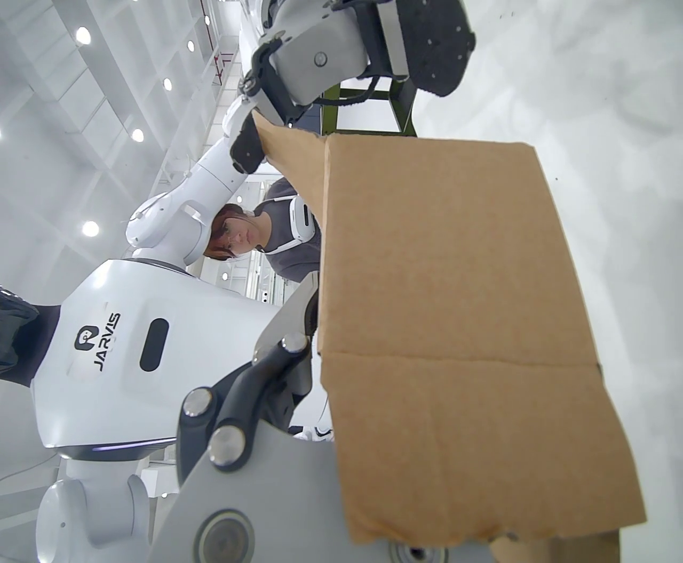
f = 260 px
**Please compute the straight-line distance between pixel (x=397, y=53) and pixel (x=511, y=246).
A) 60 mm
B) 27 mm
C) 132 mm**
C

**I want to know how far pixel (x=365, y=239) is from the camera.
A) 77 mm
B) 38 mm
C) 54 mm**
A

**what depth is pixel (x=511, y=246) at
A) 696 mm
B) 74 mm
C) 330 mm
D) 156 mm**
B

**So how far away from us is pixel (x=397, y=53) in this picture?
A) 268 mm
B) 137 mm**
B

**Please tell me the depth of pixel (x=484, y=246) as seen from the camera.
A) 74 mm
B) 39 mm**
A

